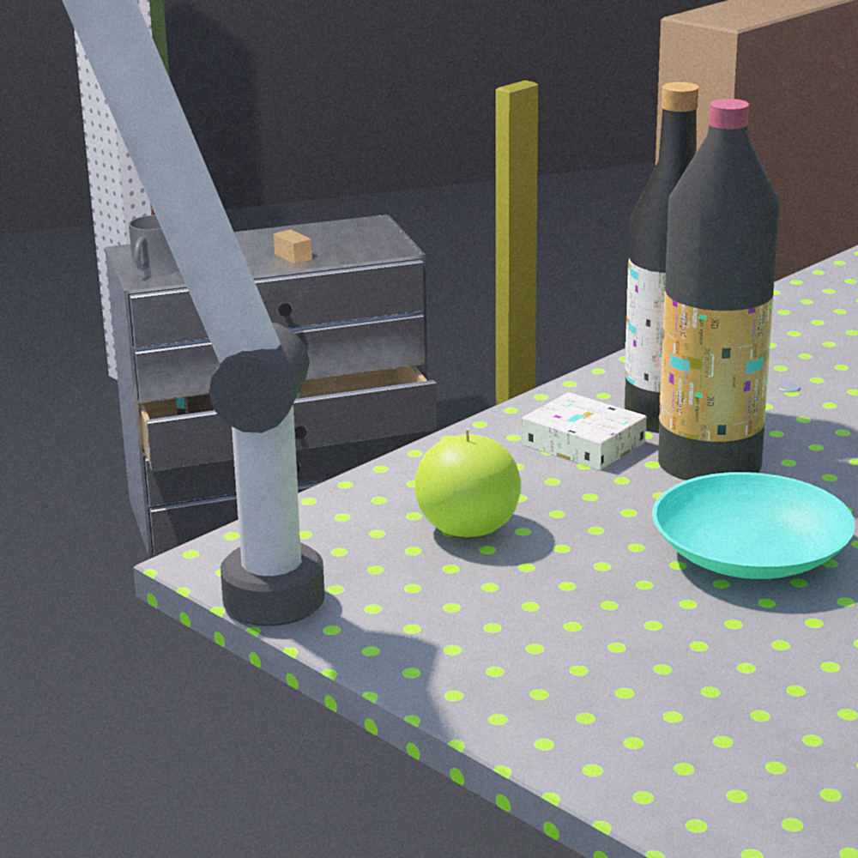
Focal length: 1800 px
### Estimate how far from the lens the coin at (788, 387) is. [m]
1.67 meters

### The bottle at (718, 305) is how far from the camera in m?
1.43 meters

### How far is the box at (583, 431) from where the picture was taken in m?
1.54 meters

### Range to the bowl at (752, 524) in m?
1.43 meters

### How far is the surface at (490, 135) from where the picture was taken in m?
5.07 meters

